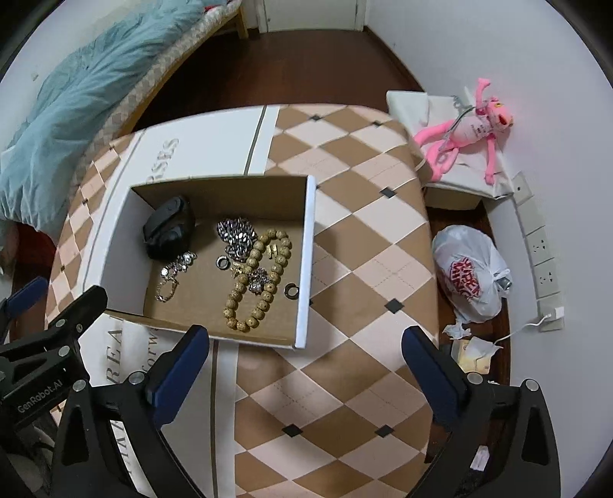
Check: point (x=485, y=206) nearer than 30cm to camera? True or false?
false

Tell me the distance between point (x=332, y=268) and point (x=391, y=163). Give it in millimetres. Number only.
148

